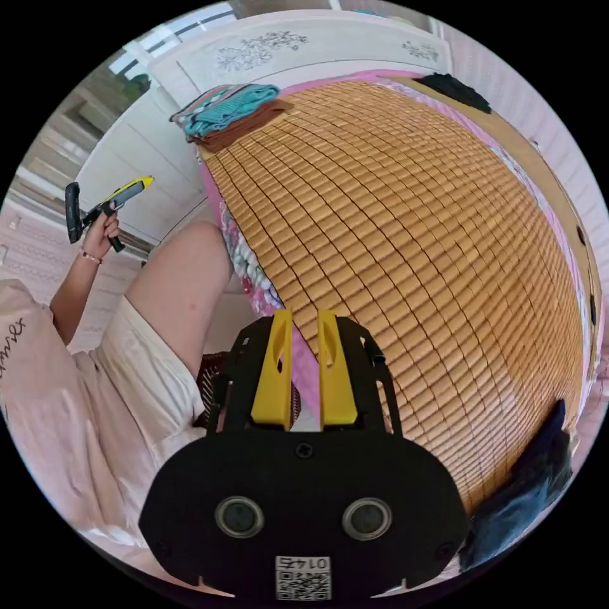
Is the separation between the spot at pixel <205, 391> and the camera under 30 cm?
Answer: No
